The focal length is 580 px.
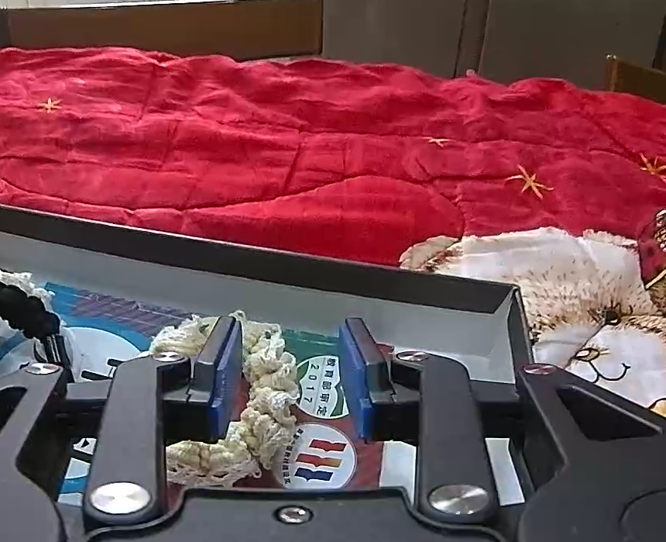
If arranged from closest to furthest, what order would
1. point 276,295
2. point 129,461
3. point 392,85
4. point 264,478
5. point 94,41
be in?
1. point 129,461
2. point 264,478
3. point 276,295
4. point 392,85
5. point 94,41

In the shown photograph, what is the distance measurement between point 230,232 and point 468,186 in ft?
0.483

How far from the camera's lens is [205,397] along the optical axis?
0.093 m

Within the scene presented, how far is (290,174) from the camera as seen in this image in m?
0.342

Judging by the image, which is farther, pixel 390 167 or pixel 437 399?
pixel 390 167

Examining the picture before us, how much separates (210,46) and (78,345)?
1.604ft

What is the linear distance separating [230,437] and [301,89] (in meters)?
0.306

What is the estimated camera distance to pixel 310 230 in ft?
0.983

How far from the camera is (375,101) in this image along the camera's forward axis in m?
0.416

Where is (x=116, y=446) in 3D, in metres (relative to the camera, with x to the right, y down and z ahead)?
(-0.027, 0.023, 0.068)

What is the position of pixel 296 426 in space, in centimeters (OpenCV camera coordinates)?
(-1.2, 5.6, 20.5)

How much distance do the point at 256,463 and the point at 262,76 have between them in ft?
1.078

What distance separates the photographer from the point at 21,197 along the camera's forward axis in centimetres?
29.9

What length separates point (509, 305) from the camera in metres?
0.223

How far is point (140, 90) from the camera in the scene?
40.9 cm

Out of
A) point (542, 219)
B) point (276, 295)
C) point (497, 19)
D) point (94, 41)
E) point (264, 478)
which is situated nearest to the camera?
point (264, 478)

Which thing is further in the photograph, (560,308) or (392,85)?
(392,85)

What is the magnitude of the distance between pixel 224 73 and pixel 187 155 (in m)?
0.120

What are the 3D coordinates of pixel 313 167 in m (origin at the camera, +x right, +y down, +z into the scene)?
(-0.012, -0.064, 0.350)

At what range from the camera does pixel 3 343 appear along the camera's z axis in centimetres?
21.4

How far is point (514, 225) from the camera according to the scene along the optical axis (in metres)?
0.315

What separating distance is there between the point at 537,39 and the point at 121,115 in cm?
111.4
